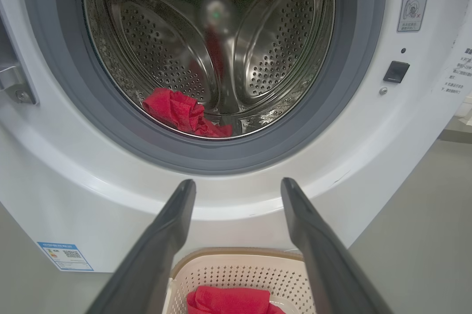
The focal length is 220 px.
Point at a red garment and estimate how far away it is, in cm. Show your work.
Position in the image: (211, 300)
Edge pixels: (186, 300), (268, 300)
Apparent span = 268 - 186 = 82 px
Actual span ≈ 15.3 cm
Distance = focal length * actual span / apparent span = 220 * 15.3 / 82 = 41.0 cm
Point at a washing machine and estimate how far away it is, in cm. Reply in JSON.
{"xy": [335, 75], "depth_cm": 23.4}
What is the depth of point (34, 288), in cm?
40.7
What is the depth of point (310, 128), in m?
0.27
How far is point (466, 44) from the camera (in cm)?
19.4
